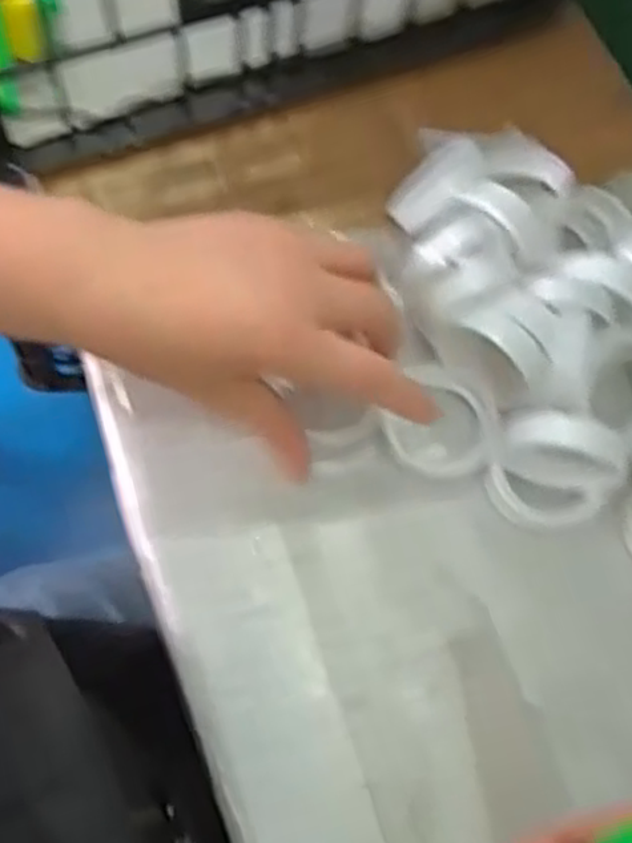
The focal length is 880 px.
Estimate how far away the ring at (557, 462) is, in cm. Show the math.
Edges: (487, 469), (630, 469)
True span ≈ 6.1 cm
Span in the image = 630 − 487 = 143 px
Depth = focal length × true span / span in the image = 880 × 6.1 / 143 = 37.5 cm
